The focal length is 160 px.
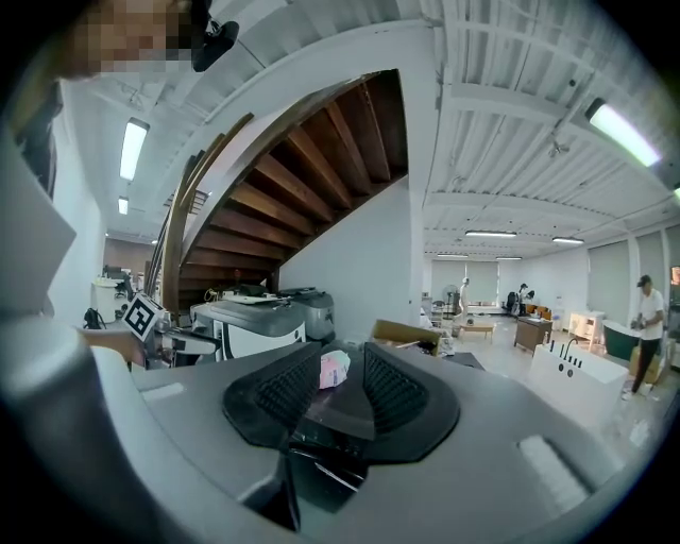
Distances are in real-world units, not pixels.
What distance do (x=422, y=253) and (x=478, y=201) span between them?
1190mm

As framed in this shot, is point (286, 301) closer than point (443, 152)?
Yes

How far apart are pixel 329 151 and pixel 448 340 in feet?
8.179

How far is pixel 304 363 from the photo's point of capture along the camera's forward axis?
0.087 m

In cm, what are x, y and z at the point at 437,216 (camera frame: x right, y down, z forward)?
(190.2, -98.9, 281.4)

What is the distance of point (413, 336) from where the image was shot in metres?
1.190

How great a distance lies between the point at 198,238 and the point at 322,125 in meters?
1.232

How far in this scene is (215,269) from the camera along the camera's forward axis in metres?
1.567

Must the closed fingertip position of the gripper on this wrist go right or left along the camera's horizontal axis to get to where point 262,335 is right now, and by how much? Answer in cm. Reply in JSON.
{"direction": "left", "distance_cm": 37.4}

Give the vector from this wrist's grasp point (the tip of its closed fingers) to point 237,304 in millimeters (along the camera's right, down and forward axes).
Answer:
(-605, 173, 735)

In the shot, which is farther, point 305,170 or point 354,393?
point 305,170

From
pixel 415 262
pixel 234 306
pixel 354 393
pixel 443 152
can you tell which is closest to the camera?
pixel 354 393

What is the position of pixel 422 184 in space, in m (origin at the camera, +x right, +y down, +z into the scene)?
(0.917, -0.923, 1.577)

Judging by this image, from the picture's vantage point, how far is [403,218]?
168.3 cm

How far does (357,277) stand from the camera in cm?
181.4

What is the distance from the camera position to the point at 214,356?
681mm

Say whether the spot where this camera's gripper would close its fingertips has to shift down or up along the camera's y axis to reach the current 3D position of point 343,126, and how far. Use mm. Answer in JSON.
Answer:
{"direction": "up", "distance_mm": 1021}

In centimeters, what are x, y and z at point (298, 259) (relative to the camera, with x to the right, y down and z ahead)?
(-56.5, -8.6, 207.5)

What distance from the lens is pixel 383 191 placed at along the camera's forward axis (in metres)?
1.736

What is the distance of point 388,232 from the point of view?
5.654 ft

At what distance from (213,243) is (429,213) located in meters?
3.309

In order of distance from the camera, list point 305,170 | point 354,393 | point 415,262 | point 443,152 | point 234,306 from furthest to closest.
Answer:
point 415,262 → point 443,152 → point 305,170 → point 234,306 → point 354,393

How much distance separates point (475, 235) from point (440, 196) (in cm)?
148.3

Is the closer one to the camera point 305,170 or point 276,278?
point 305,170

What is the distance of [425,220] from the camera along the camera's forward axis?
311.4 centimetres

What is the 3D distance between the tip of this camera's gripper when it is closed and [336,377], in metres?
0.585

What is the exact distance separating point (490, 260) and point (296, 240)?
4913mm
